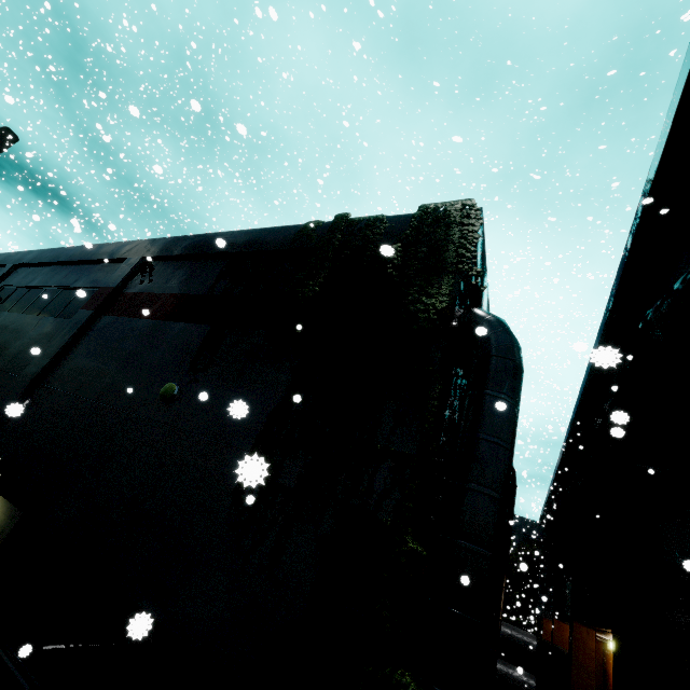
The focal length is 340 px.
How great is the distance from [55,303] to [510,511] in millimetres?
18610

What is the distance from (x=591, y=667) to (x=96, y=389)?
23910 mm

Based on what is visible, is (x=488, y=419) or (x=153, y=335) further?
(x=153, y=335)

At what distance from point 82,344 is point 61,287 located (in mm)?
5500

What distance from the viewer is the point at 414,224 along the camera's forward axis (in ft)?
24.7

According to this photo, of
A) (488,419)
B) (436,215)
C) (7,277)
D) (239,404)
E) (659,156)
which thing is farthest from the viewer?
(7,277)

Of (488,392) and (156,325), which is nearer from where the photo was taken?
(488,392)

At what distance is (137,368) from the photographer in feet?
28.3

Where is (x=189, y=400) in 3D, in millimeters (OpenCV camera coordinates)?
(-3283, 1170, 7270)

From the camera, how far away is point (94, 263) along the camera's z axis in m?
14.0

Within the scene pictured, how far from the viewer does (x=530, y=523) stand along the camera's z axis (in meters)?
52.7

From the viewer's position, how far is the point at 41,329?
12.1 metres

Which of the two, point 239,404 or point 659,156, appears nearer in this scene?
point 239,404

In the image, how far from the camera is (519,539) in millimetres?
51906

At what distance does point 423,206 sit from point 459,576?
22.9ft

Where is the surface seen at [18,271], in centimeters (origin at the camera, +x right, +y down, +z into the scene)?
(-1623, -368, 1717)

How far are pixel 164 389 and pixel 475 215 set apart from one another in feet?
24.7

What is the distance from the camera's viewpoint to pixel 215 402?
6.96 m

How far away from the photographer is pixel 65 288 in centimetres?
1379

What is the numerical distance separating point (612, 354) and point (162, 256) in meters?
12.8

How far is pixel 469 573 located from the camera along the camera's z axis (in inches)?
189

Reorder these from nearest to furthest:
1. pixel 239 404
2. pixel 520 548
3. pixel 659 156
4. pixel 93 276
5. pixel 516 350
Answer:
pixel 239 404 < pixel 516 350 < pixel 659 156 < pixel 93 276 < pixel 520 548

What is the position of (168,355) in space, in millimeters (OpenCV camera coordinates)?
(-4331, 252, 8477)
